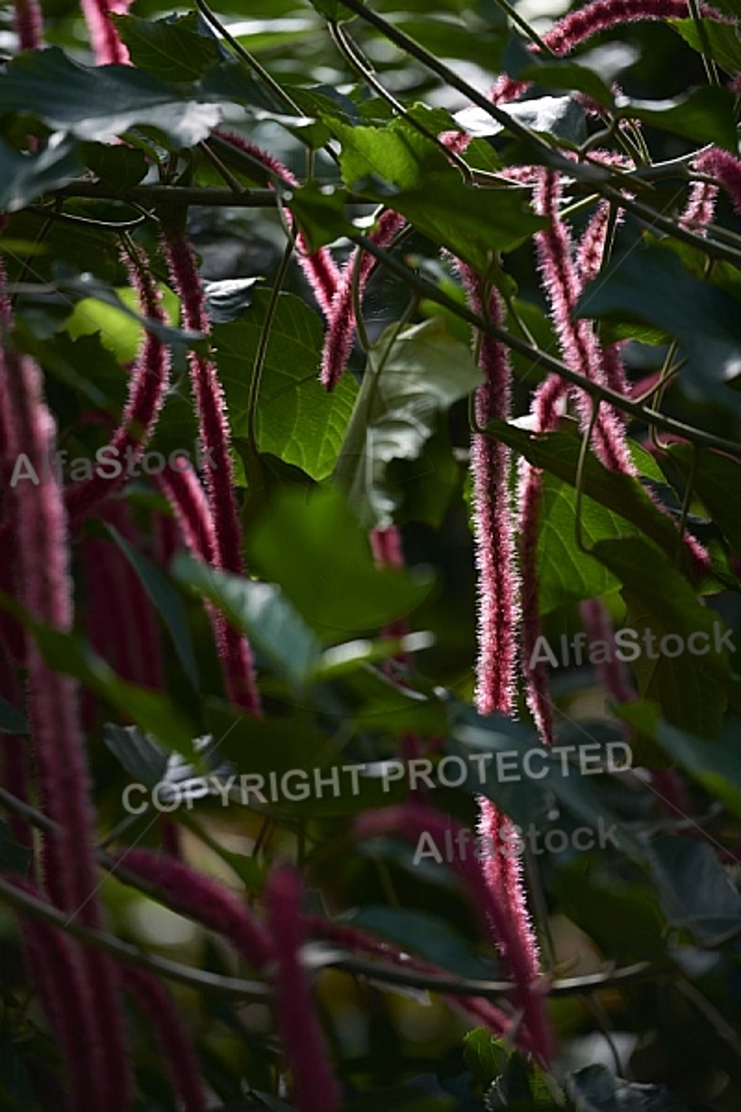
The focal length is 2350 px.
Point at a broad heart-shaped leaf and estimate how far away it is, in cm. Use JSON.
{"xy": [432, 189], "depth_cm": 128.6}
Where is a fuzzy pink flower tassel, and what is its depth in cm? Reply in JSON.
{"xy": [215, 454], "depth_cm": 130.1}
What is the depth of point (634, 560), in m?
1.397
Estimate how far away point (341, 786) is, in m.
1.280
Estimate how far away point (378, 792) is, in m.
1.278
